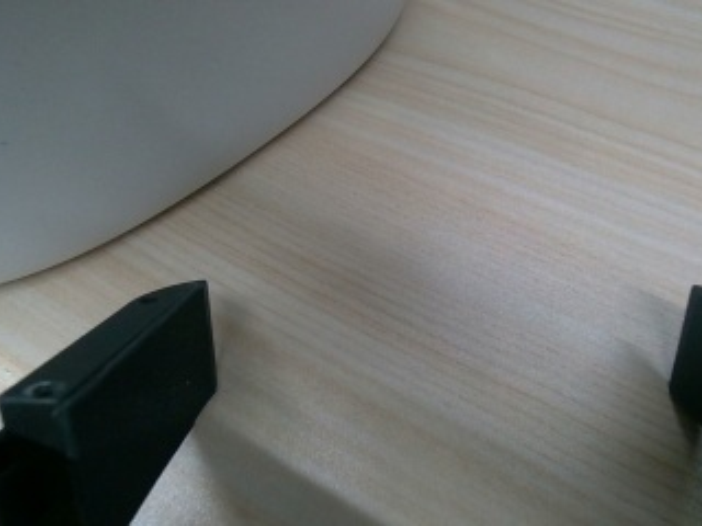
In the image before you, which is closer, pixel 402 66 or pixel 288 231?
pixel 288 231

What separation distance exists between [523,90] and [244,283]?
9.4 cm

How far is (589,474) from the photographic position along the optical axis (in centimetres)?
8.9

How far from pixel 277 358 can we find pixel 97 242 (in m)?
0.05

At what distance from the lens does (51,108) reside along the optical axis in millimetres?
90

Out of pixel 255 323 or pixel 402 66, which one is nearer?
pixel 255 323

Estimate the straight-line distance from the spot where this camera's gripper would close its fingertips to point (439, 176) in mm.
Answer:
32

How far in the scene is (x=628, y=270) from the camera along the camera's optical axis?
106mm

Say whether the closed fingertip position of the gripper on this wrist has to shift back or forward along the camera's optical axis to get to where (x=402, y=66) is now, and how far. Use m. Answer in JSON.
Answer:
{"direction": "forward", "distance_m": 0.030}

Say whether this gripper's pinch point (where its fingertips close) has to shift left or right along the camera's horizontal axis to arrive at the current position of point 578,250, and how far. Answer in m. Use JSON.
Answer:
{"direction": "right", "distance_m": 0.035}

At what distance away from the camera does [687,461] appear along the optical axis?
0.287 ft

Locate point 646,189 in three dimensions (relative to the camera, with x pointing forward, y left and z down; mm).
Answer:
(115, -75, -19)

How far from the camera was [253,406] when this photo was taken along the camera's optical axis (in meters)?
0.10

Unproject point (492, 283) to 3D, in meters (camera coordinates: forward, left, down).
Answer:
(0.108, -0.033, 0.005)

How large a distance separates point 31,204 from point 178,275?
3.2 centimetres

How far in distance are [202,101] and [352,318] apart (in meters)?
0.06

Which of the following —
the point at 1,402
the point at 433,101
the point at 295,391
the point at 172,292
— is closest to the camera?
the point at 1,402

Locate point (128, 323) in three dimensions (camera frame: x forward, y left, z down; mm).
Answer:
(72, 32, 9)

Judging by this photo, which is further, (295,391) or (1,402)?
(295,391)

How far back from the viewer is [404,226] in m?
0.12

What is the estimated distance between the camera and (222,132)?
0.12 metres

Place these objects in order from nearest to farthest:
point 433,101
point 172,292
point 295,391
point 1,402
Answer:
point 1,402 < point 172,292 < point 295,391 < point 433,101

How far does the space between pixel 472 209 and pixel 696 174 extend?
0.196ft

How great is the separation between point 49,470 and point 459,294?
0.08m

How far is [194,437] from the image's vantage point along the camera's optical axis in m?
0.10

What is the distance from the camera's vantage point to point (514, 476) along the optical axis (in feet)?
0.30

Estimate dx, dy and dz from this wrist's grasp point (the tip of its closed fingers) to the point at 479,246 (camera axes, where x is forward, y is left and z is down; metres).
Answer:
(0.002, -0.012, -0.010)
